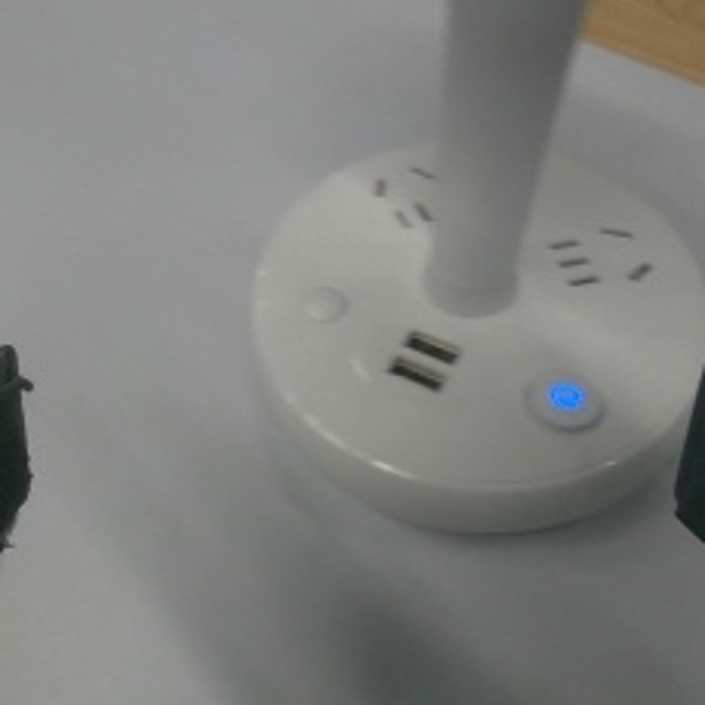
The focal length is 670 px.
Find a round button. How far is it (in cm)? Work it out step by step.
Pixel: (568, 404)
Edges: (531, 403), (601, 403)
Apparent size = 601 - 531 = 70 px
Physical size ≈ 1.5 cm
Depth = focal length * physical size / apparent size = 670 * 1.5 / 70 = 14.4 cm
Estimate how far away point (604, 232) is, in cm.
17.8
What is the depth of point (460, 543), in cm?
16.6
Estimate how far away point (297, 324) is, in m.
0.17
